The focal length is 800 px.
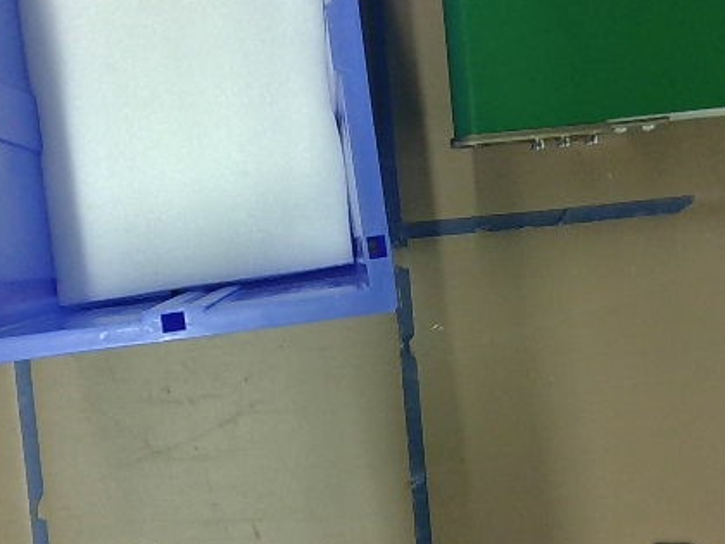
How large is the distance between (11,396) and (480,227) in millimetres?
311

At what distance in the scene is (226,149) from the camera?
46.1 cm

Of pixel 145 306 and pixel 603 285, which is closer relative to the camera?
pixel 145 306

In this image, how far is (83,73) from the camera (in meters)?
0.454

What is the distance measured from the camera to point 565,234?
0.495 metres

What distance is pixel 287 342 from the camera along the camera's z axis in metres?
0.495

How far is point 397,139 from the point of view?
0.491m

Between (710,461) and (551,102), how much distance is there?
0.251 meters

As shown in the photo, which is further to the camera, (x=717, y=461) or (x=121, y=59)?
(x=717, y=461)

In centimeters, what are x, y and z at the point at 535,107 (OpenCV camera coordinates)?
(9.1, -8.6, 42.4)

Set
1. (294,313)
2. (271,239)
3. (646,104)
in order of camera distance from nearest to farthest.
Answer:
(294,313) → (646,104) → (271,239)

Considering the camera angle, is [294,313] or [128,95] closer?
[294,313]

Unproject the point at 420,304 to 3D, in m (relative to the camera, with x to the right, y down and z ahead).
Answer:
(0.036, 0.020, 0.496)

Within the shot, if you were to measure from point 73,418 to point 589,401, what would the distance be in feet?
1.057

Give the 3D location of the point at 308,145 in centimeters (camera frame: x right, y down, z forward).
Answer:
(-3.2, -7.3, 46.3)

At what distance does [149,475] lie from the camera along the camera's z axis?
49.7cm

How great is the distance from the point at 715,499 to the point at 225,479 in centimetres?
30.7

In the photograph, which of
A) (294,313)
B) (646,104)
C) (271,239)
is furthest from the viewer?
(271,239)

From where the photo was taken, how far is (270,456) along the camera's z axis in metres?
0.498

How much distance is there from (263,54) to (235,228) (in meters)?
0.101

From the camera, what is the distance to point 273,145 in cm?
46.2

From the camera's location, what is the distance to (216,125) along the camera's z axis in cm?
46.0

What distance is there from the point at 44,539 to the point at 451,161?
349 mm
